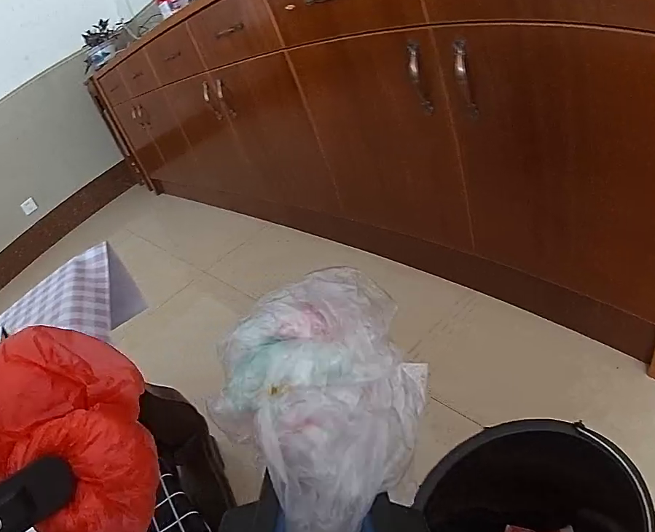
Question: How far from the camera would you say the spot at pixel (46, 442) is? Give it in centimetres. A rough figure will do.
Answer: It's about 12 centimetres away.

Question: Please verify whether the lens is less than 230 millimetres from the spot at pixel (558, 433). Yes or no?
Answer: No

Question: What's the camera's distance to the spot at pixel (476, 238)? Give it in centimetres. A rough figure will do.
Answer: The camera is 82 centimetres from the spot at pixel (476, 238).

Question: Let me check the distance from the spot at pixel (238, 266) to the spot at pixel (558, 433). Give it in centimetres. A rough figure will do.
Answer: It's about 109 centimetres.

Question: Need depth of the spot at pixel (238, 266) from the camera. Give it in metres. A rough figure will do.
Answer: Around 1.33 metres.

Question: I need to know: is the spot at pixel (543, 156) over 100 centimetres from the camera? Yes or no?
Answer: No

